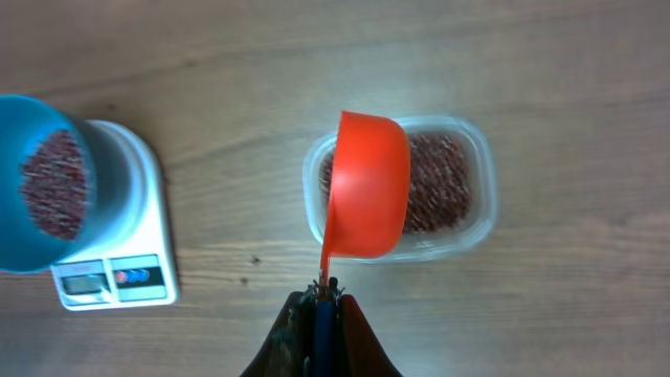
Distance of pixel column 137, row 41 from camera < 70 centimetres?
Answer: Yes.
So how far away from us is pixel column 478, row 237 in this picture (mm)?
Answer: Approximately 274 millimetres.
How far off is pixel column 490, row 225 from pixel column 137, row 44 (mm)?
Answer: Approximately 430 millimetres.
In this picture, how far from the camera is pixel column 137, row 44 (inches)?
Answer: Approximately 15.7 inches.
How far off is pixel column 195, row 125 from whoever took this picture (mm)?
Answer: Approximately 391 millimetres.
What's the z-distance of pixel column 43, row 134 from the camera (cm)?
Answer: Approximately 37.0 centimetres.
